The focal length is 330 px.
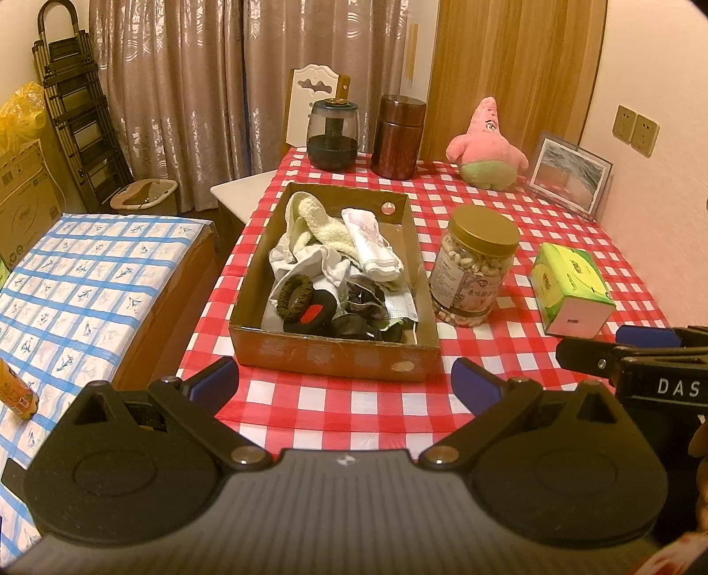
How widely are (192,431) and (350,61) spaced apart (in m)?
1.715

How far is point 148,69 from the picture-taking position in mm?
1353

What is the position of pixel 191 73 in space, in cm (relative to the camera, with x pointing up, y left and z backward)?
(112.1, 83.6, -138.8)

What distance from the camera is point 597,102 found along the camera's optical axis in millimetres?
639

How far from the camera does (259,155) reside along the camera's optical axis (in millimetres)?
1720

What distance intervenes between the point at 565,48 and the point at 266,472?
3.461 ft

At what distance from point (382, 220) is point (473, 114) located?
0.471m

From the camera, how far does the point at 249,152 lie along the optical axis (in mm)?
1733

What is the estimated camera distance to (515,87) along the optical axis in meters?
0.695

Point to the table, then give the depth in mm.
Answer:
[336,412], 317 mm

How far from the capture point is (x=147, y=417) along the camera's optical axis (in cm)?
7.9

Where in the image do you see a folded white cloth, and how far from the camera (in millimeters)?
[372,248], 408 millimeters

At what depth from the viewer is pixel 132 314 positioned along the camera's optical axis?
2.364 ft

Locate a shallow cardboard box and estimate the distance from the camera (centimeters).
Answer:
[336,354], 32.2 centimeters

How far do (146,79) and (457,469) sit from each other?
2.160 meters

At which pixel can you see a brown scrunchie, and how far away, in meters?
[295,297], 0.388 meters

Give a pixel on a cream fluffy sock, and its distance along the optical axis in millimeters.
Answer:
(319,226), 431 millimeters

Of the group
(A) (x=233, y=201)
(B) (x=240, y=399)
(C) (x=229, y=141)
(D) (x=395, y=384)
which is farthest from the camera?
(C) (x=229, y=141)

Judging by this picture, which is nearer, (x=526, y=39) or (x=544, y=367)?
(x=544, y=367)

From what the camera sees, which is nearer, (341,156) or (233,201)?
(341,156)

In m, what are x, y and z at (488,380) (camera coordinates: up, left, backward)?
(-0.034, -0.049, -0.102)

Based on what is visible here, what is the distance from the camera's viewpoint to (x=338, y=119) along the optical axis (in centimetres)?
69.2
